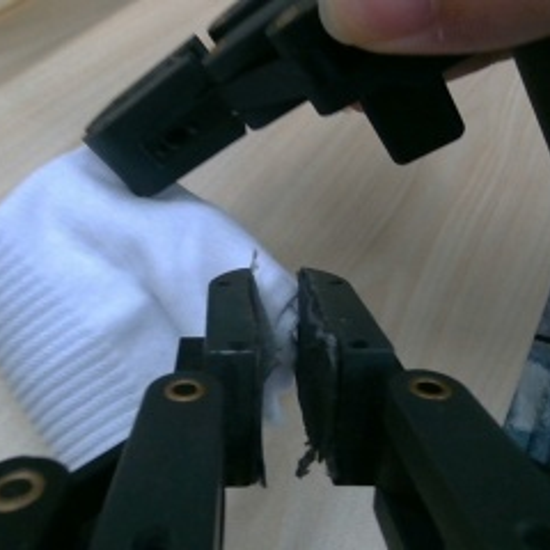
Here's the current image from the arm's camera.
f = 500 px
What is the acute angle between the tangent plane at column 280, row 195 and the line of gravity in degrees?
roughly 90°
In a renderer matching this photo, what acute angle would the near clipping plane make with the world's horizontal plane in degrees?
roughly 31°
